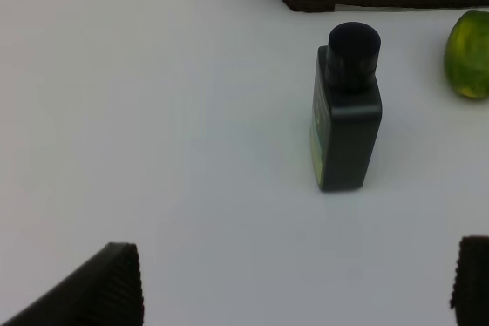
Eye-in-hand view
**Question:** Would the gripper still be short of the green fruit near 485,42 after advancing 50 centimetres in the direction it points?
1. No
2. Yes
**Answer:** 1. No

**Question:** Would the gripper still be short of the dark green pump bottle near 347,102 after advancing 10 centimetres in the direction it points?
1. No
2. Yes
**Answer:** 2. Yes

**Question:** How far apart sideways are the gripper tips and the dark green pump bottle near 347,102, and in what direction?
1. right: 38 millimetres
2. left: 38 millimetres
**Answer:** 1. right: 38 millimetres

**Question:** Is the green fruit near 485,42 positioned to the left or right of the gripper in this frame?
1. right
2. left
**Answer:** 1. right

